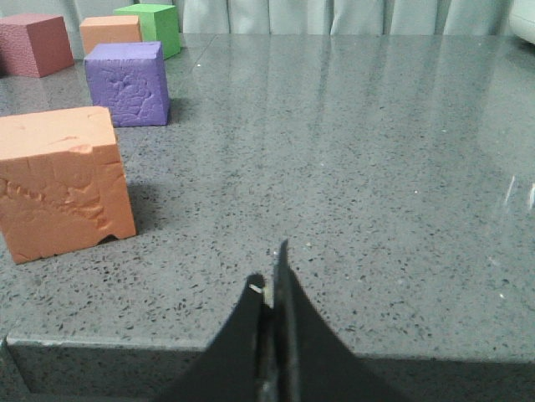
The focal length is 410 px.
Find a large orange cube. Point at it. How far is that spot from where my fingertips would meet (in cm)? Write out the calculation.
Where the fingertips would meet: at (275, 304), depth ≈ 11.7 cm
Large orange cube: at (61, 187), depth ≈ 20.6 cm
Ahead = object depth − fingertip depth = 20.6 − 11.7 = 8.9 cm
Right of the fingertips ≈ -10.4 cm
Down from the fingertips ≈ -3.4 cm
Straight-line distance = √(ahead² + right² + down²) = √(8.9² + (-10.4)² + (-3.4)²) = 14.1 cm
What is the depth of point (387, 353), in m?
0.17
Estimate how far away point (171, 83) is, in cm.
47.9
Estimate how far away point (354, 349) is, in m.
0.17
